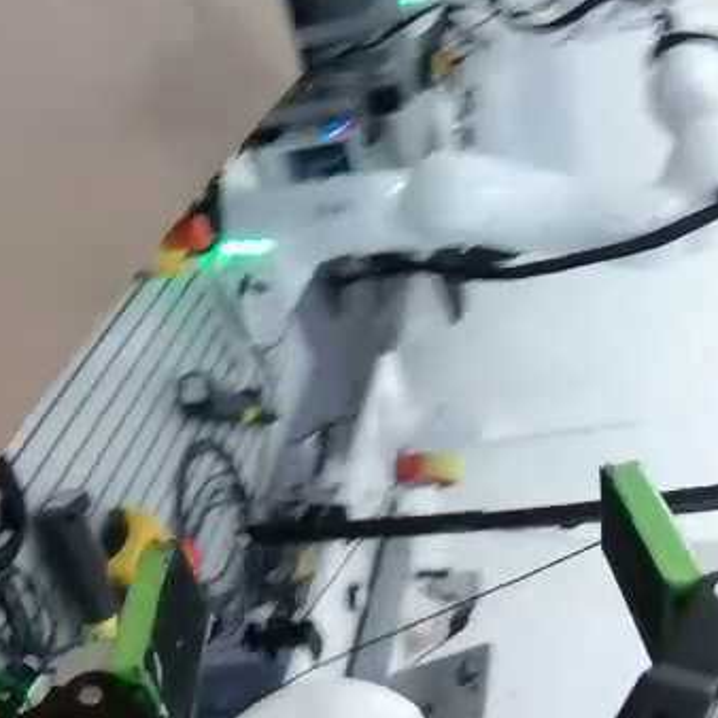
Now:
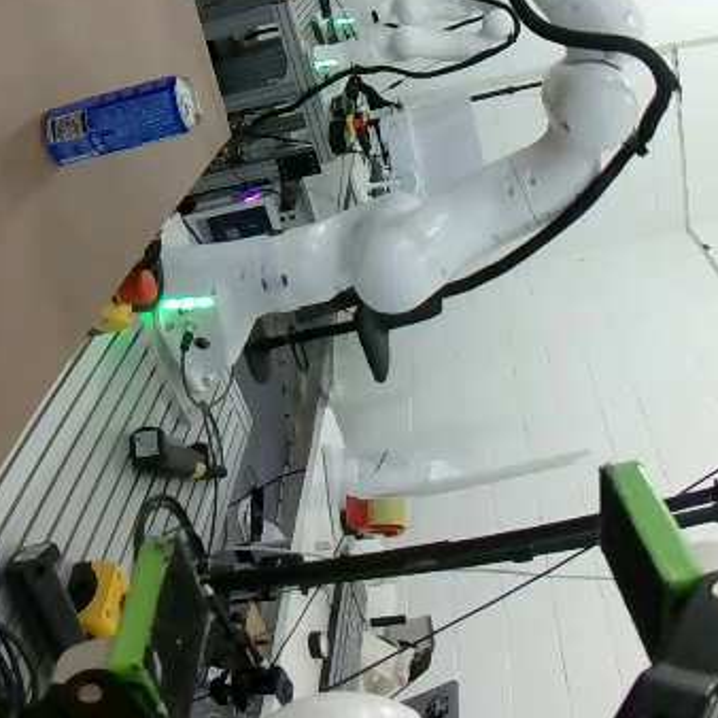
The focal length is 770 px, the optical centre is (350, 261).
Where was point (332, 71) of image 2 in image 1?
[420, 5]
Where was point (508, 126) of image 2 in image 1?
[602, 68]
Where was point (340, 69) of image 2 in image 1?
[430, 3]
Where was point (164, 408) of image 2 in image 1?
[217, 353]
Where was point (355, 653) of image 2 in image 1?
[394, 608]
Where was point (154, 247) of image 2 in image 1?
[213, 190]
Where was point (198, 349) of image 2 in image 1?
[255, 294]
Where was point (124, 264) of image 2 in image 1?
[176, 211]
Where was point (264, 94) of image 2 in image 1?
[350, 26]
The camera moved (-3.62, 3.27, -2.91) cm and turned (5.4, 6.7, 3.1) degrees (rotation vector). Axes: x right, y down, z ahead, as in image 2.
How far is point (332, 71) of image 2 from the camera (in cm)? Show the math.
Same point in image 1: (420, 5)
Lens distortion: too large to triangulate
Depth by eye ≈ 263.0 cm
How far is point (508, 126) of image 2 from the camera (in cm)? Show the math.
Same point in image 1: (602, 68)
Lens distortion: too large to triangulate
Depth by eye ≈ 457.7 cm
